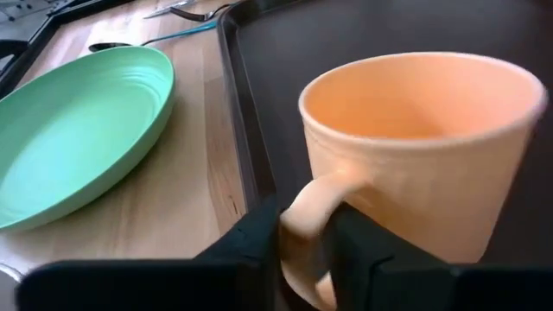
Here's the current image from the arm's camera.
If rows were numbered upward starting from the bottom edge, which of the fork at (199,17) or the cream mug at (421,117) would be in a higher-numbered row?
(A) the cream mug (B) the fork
B
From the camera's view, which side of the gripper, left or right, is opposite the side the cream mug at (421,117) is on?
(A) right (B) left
B
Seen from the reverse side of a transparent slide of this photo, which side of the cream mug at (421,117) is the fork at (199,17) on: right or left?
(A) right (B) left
A
